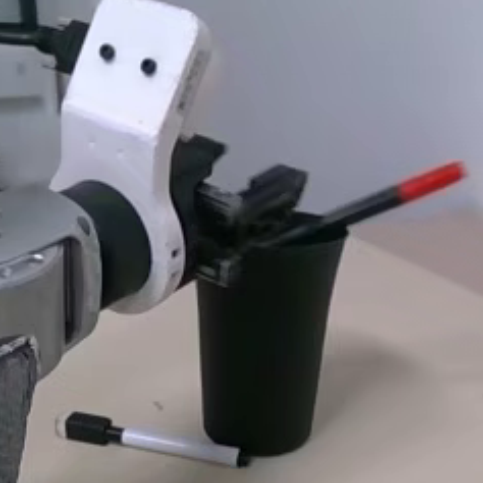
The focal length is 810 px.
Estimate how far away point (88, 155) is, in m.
0.295
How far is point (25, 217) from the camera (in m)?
0.260
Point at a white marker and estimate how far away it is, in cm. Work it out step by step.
Position in the image: (90, 428)
Edge pixels: (57, 423), (249, 458)
Size in pixels = sqrt((249 - 57)**2 + (458 - 423)**2) = 195 px
Physical size ~ 10.9 cm
Distance from the camera = focal length * physical size / size in pixels = 810 * 10.9 / 195 = 45.3 cm
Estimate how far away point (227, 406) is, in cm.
41.1
